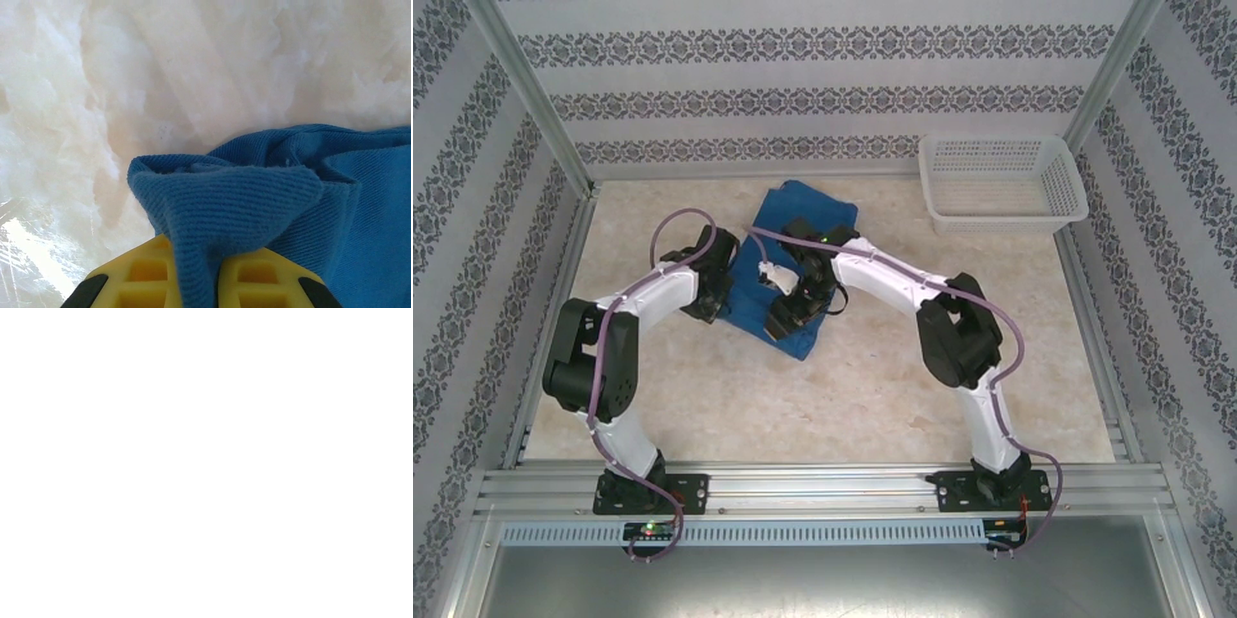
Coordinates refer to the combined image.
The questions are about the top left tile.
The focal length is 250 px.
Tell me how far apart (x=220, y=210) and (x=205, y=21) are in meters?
0.098

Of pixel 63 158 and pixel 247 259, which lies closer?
pixel 247 259

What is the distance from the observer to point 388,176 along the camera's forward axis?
144 millimetres

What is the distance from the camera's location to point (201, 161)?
11.5 cm

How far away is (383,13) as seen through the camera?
0.144m

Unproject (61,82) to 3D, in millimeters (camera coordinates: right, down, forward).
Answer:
(-61, -32, 110)

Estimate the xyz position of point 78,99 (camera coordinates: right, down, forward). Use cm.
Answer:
(-5.5, -2.5, 11.3)

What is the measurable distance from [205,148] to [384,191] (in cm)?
10.8

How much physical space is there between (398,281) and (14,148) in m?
0.239

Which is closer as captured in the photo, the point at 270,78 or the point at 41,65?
the point at 41,65

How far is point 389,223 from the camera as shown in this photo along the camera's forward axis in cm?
15.3

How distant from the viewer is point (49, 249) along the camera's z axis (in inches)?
4.70

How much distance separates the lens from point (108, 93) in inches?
4.54

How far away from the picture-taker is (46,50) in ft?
0.350

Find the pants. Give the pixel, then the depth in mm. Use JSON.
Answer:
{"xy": [244, 200], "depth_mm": 64}

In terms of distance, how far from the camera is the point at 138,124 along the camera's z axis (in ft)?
0.396

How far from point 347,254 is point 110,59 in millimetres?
168

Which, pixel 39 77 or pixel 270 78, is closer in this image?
pixel 39 77
